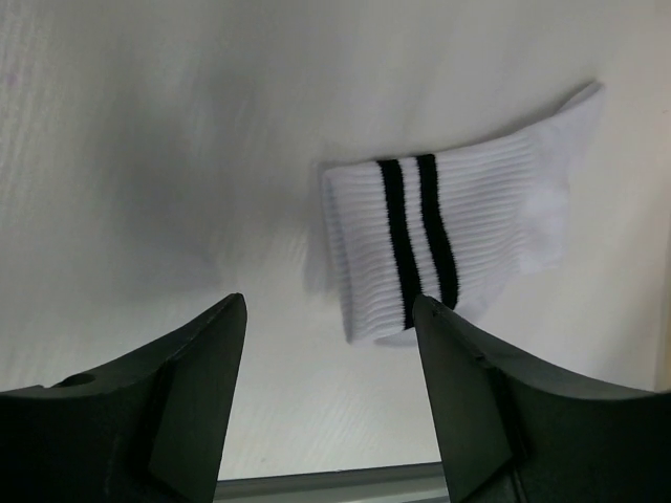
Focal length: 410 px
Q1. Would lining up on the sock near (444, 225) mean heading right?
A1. Yes.

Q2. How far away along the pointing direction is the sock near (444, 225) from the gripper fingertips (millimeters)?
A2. 50

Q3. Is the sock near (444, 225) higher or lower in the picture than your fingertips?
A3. Higher.

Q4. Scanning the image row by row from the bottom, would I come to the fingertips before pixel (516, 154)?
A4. Yes.

